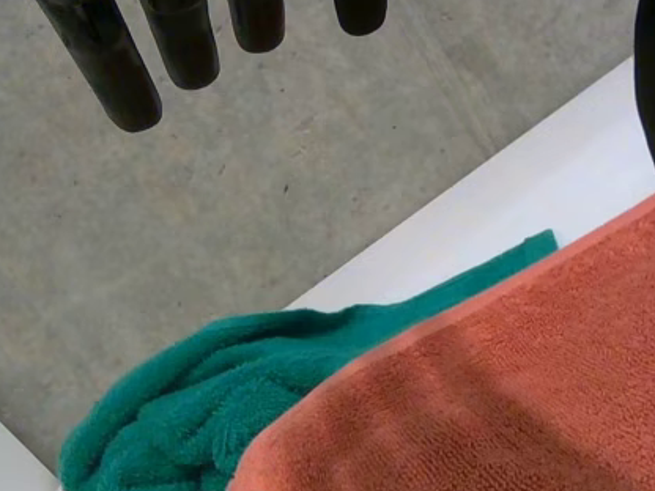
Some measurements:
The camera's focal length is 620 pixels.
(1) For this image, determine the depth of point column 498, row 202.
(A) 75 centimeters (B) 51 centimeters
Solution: (B)
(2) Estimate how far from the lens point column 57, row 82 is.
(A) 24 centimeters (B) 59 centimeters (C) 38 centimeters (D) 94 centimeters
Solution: (B)
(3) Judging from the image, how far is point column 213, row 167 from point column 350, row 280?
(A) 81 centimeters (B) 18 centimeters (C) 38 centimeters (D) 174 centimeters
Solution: (B)
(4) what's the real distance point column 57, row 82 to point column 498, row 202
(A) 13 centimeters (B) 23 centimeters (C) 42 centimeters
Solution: (C)
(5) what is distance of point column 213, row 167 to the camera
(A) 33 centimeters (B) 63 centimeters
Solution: (B)
